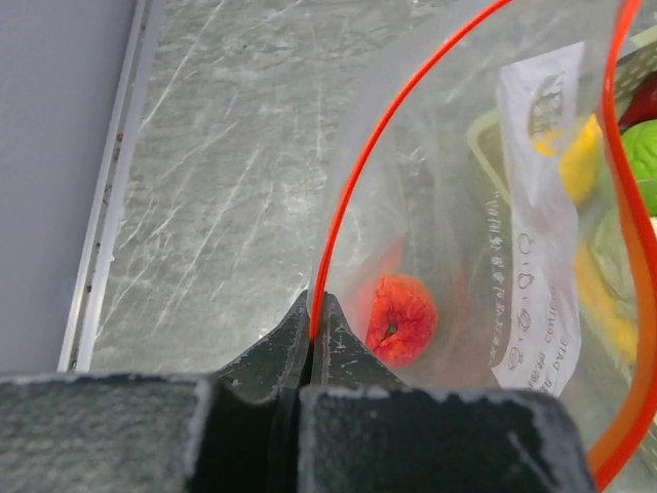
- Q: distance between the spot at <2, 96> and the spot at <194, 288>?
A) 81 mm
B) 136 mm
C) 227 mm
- C
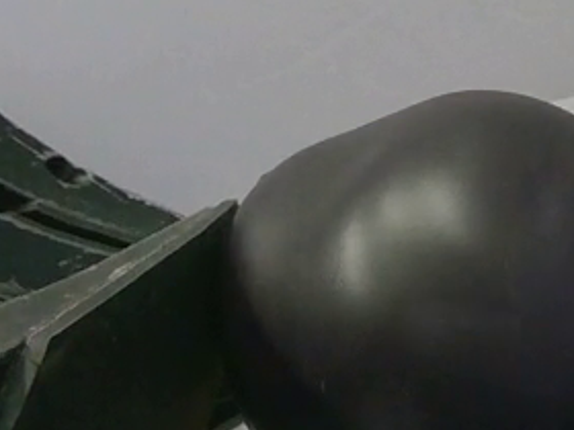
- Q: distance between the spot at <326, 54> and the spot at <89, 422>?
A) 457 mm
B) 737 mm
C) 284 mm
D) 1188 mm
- A
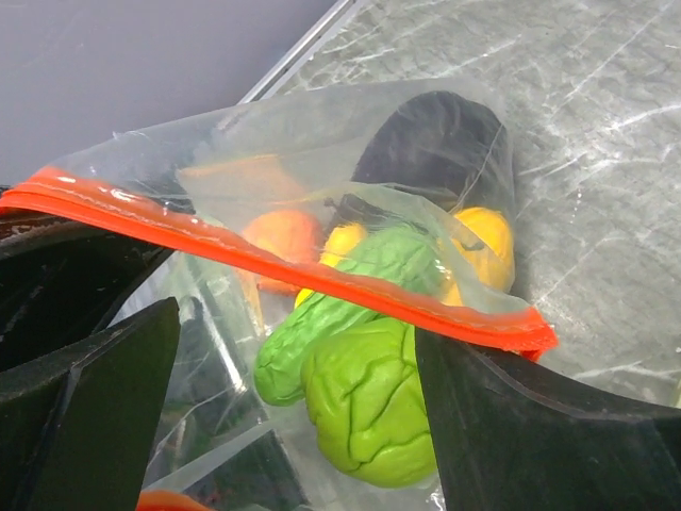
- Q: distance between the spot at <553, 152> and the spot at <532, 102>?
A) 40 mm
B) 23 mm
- A
